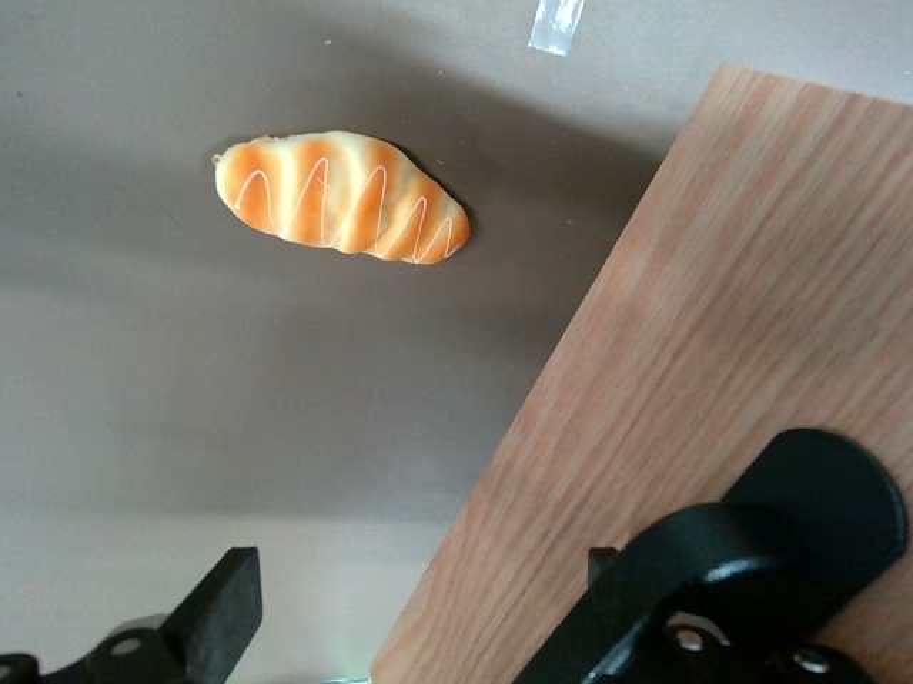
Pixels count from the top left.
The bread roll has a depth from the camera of 10.8 inches.
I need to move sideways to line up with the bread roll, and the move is 1.8 inches to the left.
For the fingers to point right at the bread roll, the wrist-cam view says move up.
